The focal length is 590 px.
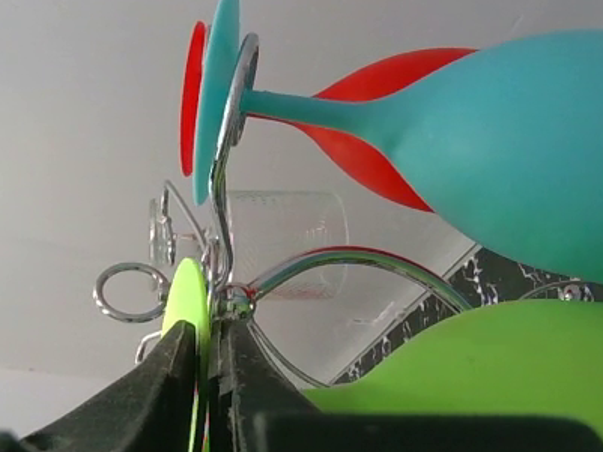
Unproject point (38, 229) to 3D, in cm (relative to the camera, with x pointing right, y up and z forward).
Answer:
(-32.4, -0.3, 69.8)

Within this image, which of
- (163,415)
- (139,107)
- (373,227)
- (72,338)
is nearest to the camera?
(163,415)

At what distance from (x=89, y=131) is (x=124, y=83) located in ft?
0.254

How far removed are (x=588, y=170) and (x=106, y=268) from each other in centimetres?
69.1

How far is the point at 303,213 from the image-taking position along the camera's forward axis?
1.182 ft

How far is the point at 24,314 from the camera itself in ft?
2.857

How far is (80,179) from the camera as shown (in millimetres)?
630

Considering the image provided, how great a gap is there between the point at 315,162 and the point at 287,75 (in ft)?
0.362

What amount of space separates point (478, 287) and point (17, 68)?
500 millimetres

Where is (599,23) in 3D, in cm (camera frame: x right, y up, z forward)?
(22.1, 15.1, 47.7)

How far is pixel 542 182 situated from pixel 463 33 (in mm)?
343

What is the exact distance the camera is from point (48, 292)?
2.688 ft

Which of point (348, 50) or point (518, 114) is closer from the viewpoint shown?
point (518, 114)

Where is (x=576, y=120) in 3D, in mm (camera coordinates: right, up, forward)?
(77, 29, 177)

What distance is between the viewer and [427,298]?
29.02 inches

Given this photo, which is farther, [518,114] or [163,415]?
[518,114]

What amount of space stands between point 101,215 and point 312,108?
538 millimetres

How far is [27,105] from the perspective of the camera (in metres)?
0.545

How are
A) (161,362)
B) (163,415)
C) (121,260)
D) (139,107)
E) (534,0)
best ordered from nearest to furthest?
(163,415), (161,362), (534,0), (139,107), (121,260)

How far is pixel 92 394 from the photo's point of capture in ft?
3.430

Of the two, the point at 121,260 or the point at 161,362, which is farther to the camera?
the point at 121,260

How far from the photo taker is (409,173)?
197 millimetres

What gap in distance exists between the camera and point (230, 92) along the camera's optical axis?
0.164 meters
